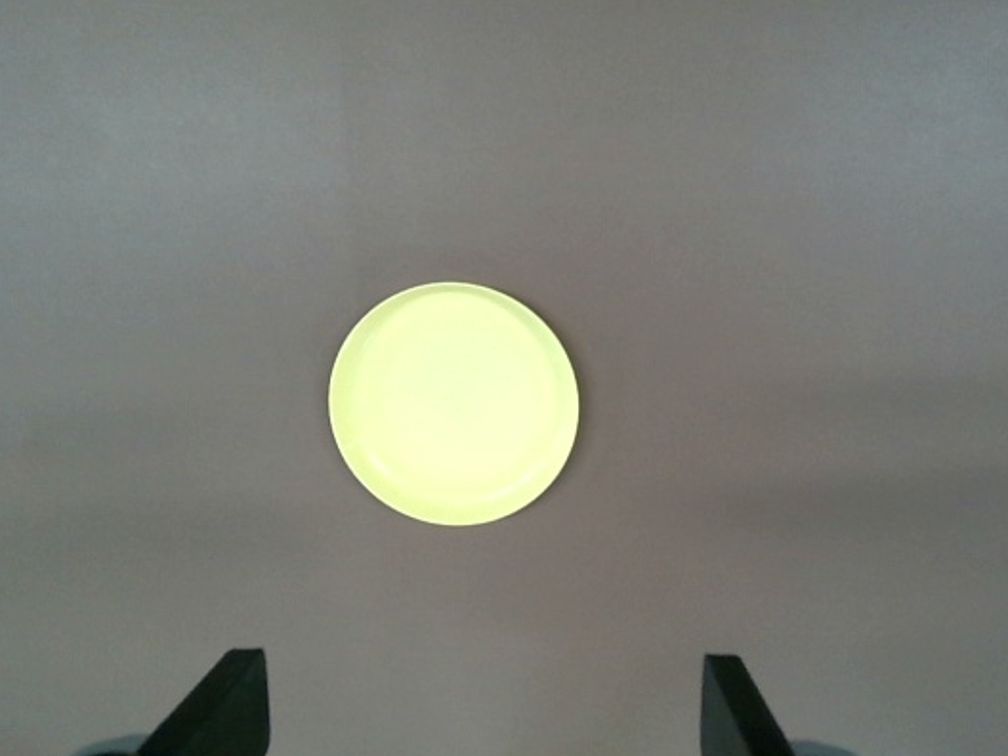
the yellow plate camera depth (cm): 56.0
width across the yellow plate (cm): 18.6
